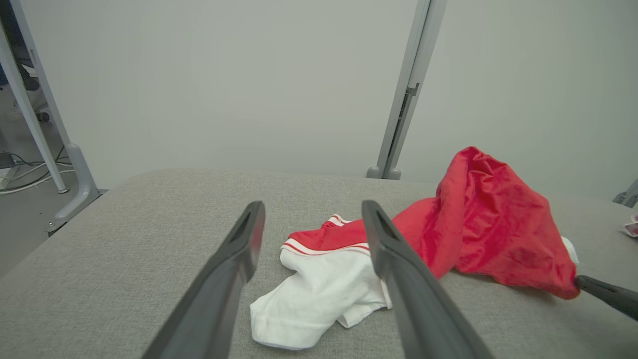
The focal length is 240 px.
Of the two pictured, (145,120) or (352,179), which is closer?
(352,179)

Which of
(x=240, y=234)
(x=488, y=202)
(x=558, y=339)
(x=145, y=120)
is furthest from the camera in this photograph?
(x=145, y=120)

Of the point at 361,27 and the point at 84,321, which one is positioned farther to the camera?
the point at 361,27

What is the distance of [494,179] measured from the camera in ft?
0.95

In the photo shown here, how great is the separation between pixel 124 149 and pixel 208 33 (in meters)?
0.45

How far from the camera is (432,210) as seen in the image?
27.8 cm

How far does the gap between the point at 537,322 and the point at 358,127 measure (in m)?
0.60

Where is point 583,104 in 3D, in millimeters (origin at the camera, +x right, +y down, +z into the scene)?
(804, -259, 699)

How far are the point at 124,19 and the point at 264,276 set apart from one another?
0.72 m

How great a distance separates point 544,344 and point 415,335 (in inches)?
10.01

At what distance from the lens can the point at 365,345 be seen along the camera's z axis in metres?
0.20

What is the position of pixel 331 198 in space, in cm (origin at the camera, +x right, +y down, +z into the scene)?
(2.0, 1.2, 37.8)

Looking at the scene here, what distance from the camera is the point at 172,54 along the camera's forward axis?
0.61 meters

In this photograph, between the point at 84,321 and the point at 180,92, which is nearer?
the point at 84,321

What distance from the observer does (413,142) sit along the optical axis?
0.76 m

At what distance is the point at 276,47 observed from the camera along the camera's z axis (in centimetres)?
61.2

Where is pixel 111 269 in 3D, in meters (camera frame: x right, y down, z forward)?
(-0.207, 0.080, 0.238)

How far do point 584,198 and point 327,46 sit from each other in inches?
26.93

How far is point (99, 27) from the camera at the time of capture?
1.868ft

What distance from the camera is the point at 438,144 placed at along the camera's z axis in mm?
762

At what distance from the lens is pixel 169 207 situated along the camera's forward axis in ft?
1.08

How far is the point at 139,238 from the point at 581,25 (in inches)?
41.99

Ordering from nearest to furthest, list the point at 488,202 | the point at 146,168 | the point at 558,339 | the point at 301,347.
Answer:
1. the point at 301,347
2. the point at 558,339
3. the point at 488,202
4. the point at 146,168
